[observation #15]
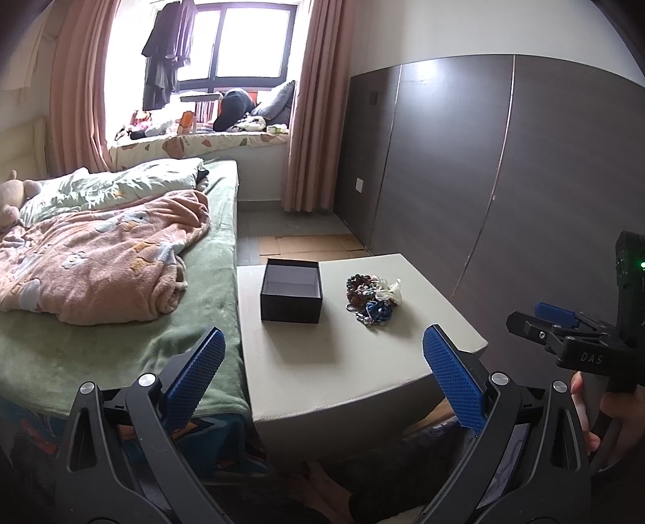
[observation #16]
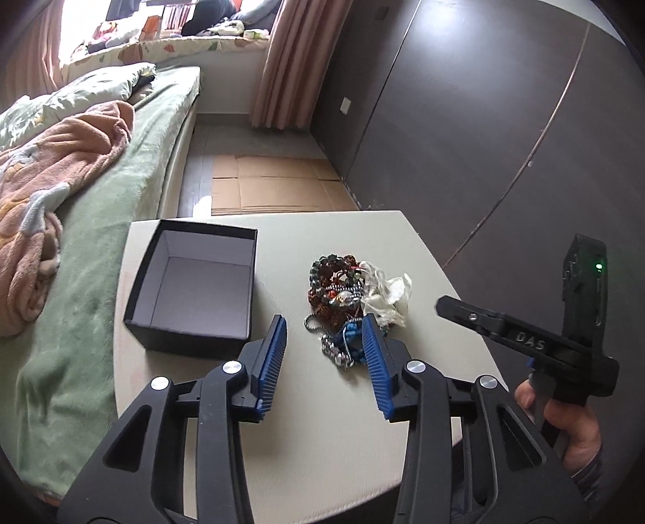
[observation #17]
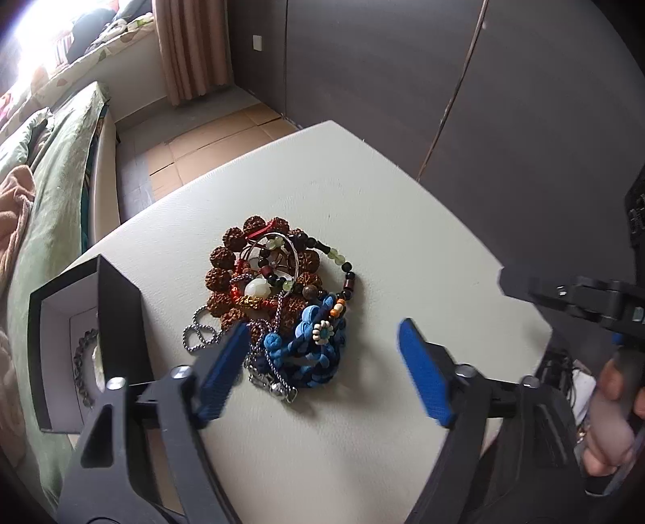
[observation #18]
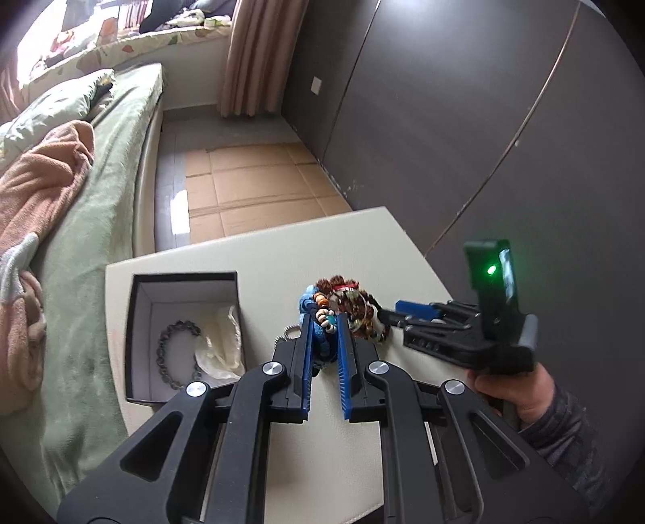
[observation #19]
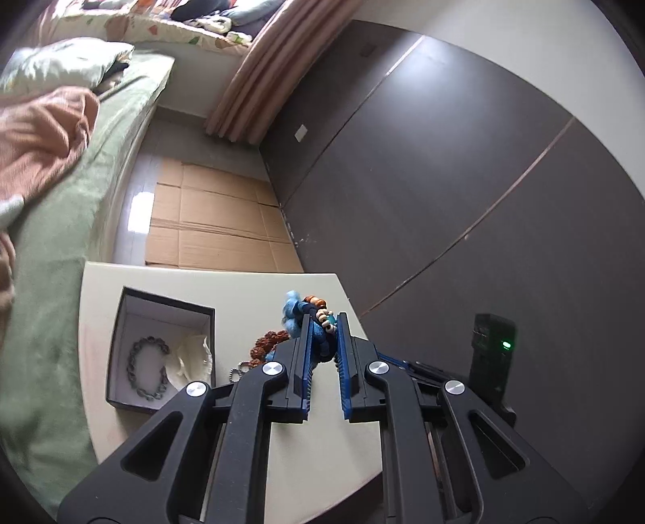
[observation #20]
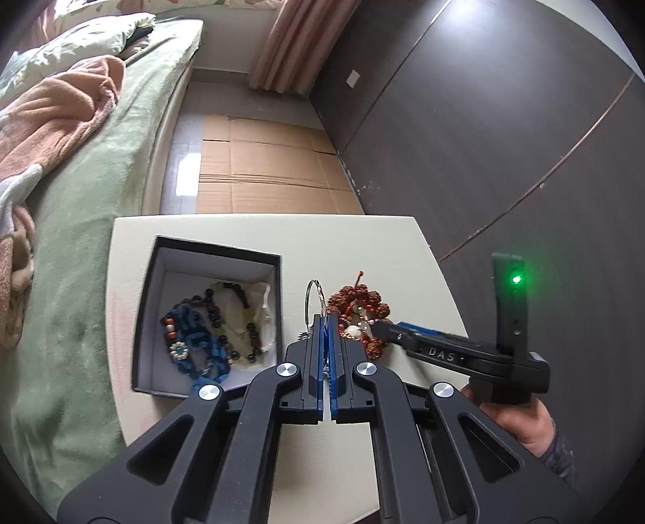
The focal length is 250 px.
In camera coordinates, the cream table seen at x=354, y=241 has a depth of 0.328 m.
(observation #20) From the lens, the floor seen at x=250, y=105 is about 1.197 m away.
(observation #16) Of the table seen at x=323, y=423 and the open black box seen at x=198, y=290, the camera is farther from the open black box.
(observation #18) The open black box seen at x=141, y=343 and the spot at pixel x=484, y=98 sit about 0.844 m from each other.
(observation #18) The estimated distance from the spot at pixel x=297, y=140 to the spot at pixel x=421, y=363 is 1.438 m.
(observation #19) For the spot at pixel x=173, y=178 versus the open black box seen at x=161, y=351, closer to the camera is the open black box seen at x=161, y=351.
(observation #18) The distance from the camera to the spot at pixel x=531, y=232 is 0.455 m.
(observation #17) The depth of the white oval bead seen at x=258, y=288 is 0.160 m.
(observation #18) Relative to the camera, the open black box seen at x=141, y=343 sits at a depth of 0.177 m.
